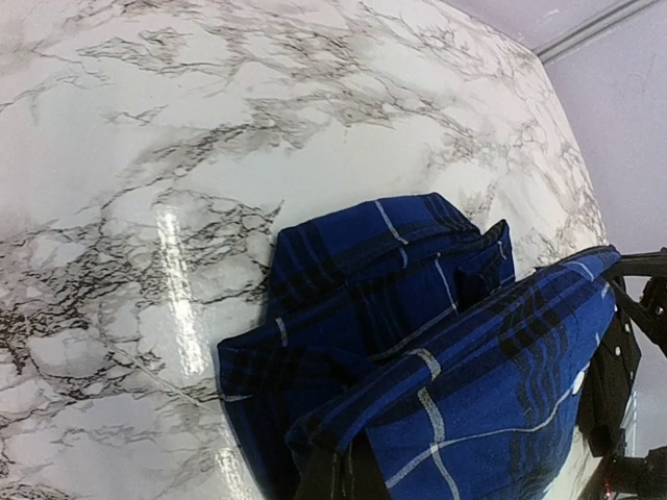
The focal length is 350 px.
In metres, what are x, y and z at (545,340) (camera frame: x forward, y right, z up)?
(0.131, 0.089, -0.036)

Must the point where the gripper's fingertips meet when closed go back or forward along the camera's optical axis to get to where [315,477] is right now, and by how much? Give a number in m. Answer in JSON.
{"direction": "back", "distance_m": 0.028}

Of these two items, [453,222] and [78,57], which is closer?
[78,57]

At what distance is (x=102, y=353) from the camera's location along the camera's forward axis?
0.440 ft

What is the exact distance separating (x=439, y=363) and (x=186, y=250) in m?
0.130

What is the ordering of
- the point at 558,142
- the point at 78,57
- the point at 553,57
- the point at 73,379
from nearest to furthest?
the point at 73,379 → the point at 78,57 → the point at 558,142 → the point at 553,57

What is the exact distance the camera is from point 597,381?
12.28 inches

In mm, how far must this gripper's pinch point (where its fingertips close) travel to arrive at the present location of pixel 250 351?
87

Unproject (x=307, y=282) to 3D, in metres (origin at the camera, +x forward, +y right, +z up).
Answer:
(0.187, -0.017, -0.014)

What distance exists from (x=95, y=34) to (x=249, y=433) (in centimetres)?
25.3

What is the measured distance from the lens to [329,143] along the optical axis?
0.739 ft

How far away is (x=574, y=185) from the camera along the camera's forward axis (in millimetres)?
456

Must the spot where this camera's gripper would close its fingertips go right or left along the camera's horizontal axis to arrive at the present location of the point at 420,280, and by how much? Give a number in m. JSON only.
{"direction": "right", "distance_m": 0.050}

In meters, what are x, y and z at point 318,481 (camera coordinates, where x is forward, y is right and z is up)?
(0.064, -0.005, -0.047)

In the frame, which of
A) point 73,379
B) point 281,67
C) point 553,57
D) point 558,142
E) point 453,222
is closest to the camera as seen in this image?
point 73,379

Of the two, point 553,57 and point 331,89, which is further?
point 553,57

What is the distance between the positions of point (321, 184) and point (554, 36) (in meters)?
0.650

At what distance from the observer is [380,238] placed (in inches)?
8.32

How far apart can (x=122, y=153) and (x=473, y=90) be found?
1.158 feet

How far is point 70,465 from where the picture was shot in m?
0.111

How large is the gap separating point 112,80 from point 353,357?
0.695ft

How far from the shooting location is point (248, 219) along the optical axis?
7.32 inches

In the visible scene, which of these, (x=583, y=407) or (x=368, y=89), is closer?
(x=368, y=89)

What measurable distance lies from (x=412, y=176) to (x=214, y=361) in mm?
189

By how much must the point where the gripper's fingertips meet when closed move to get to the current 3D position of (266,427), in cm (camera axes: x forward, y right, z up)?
(6.8, -3.8, -3.3)

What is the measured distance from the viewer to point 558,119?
490 mm

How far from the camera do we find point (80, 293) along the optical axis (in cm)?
13.4
